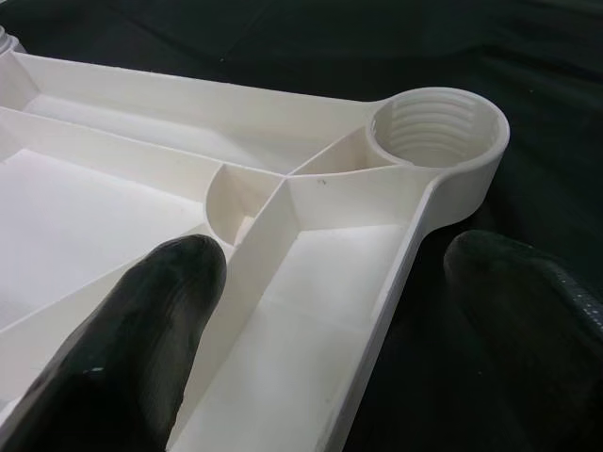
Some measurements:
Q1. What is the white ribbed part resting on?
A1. The white ribbed part is resting on a dark sheet or cloth.

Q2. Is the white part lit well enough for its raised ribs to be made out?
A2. Yes, the light is bright enough to show the ribs on the white part clearly.

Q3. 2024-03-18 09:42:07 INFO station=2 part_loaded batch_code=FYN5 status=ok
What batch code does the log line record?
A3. The log line records batch code FYN5.

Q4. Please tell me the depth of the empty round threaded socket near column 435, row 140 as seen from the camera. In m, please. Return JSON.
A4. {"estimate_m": 0.183}

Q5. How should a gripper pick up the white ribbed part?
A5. Pinch one of its upright walls firmly but gently, and lift slowly so it does not tip or slip.

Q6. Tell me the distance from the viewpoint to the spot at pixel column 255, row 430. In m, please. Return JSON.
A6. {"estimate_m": 0.123}

